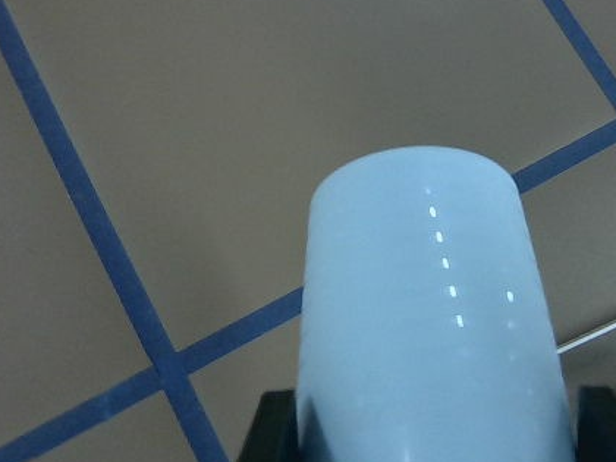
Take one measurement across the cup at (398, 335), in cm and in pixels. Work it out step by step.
Actual span ≈ 5.8 cm
Endpoints: (299, 343), (551, 324)
Span in the image = √((551 − 299)² + (343 − 324)²) = 253 px
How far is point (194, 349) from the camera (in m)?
0.272
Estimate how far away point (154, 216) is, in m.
0.286
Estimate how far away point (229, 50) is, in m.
0.312
